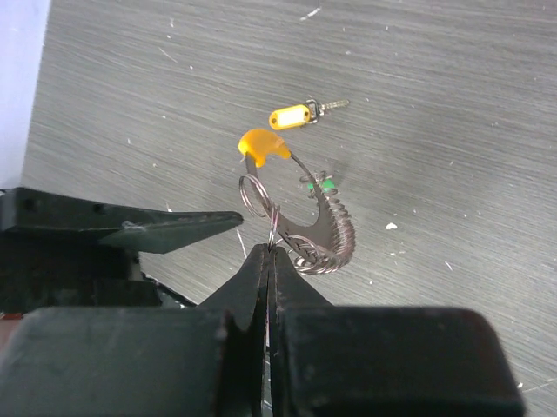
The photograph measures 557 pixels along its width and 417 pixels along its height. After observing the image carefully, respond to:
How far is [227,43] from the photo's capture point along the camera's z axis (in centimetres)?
40.5

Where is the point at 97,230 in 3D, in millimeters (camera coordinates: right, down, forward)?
(-94, 10, 181)

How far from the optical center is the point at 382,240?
350mm

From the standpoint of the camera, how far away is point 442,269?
0.329 metres

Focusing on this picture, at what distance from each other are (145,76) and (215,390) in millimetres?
496

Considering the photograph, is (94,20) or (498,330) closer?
(498,330)

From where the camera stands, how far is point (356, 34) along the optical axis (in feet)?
1.134

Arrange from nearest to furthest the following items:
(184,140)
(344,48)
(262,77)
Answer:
(344,48) → (262,77) → (184,140)

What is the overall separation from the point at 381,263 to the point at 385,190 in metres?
0.075

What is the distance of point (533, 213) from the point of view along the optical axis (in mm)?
297

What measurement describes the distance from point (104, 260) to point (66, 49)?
468 millimetres

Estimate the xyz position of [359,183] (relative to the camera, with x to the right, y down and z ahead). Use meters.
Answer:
(0.089, -0.030, 0.355)

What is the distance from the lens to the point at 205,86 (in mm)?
420

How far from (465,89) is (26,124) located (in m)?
0.648

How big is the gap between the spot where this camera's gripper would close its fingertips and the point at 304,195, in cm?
23.6

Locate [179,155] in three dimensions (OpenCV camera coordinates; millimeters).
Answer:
(-122, -74, 444)

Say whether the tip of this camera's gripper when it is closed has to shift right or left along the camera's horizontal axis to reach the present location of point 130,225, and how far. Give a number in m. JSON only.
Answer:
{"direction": "left", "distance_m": 0.078}

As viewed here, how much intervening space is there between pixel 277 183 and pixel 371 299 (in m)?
0.162

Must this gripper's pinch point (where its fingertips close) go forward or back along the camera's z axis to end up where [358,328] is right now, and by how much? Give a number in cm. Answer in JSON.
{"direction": "back", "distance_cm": 11.6}

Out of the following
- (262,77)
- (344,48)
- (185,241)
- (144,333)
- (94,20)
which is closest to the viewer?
(144,333)

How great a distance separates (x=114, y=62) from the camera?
18.81 inches

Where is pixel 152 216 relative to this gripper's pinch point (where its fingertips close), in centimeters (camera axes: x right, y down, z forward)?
(-6.7, -1.5, 4.6)

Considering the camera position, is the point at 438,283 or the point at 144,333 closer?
the point at 144,333

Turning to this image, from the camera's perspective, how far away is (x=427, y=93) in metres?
0.324

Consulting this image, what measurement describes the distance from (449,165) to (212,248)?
28.3cm

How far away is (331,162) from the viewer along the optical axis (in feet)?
1.199

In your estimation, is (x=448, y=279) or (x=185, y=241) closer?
(x=185, y=241)
